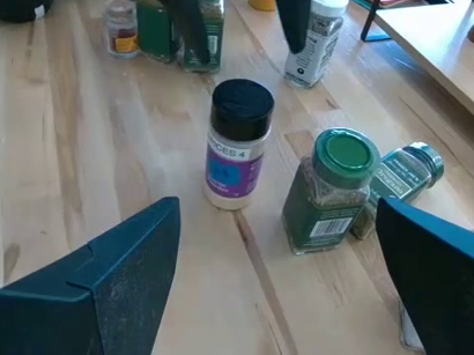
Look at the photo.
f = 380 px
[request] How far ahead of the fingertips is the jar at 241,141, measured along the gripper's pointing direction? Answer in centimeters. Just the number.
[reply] 15
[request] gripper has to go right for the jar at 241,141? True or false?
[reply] False.
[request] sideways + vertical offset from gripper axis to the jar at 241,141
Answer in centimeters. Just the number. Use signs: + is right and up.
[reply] (-1, -3)
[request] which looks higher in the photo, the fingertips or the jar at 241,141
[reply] The jar at 241,141.
